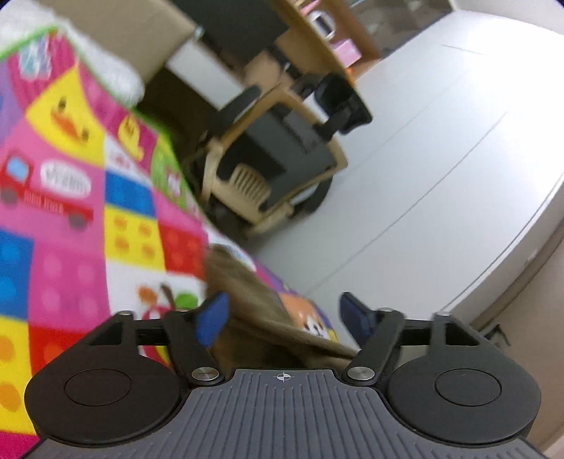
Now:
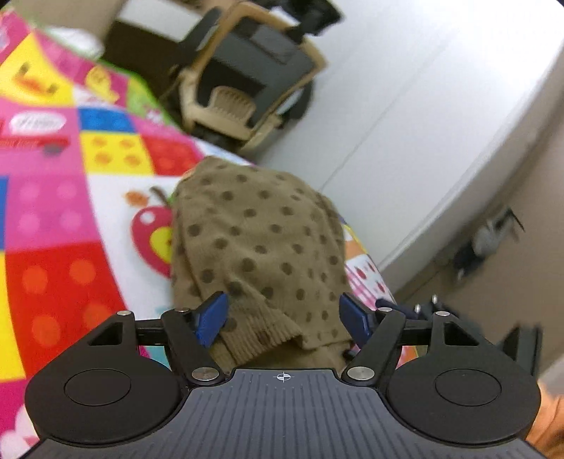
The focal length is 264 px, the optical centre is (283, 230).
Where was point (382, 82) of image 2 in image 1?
[396, 191]
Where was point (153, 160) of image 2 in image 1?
[166, 254]
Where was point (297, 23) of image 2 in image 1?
[326, 118]
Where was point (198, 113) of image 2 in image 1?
[216, 187]
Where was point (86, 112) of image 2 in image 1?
[112, 180]
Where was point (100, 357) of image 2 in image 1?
on the gripper
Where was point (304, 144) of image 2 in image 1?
[310, 238]
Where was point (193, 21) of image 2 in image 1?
[234, 91]
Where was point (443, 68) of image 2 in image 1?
[457, 184]
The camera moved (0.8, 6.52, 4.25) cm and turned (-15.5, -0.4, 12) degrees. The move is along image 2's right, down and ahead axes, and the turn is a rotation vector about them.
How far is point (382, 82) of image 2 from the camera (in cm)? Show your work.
Same point in image 1: (396, 191)
Lens distortion: too large to triangulate
Depth by eye ~ 81.5 cm
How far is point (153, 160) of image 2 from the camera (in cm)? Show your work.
Same point in image 1: (166, 254)
Lens distortion: too large to triangulate
Depth by eye ~ 30.9 cm
